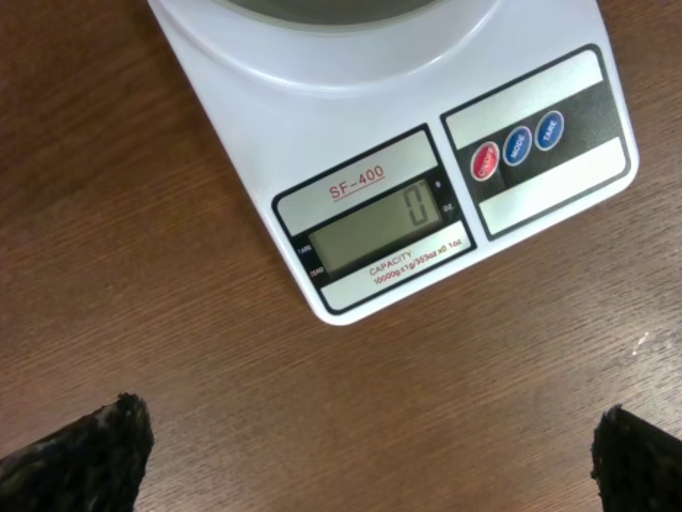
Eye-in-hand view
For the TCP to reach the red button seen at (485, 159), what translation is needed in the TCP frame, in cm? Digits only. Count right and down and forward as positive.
4.2, -2.6, 11.7

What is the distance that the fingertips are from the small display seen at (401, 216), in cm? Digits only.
10.9

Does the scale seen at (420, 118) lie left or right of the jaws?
right

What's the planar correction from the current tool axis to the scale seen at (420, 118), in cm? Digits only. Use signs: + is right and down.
1.6, -4.2

